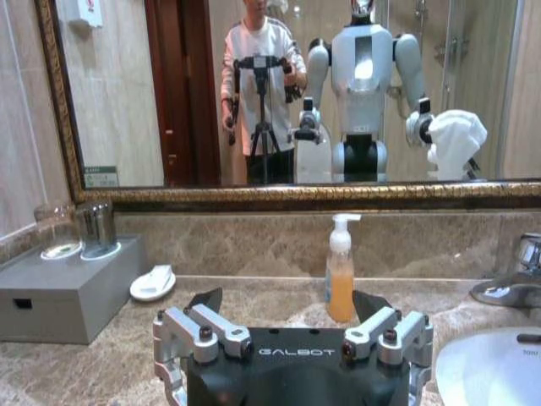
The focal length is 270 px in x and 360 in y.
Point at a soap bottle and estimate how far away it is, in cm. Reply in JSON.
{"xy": [340, 282], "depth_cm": 51.8}
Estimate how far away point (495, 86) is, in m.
2.135
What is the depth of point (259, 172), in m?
1.694
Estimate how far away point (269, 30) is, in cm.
161.6
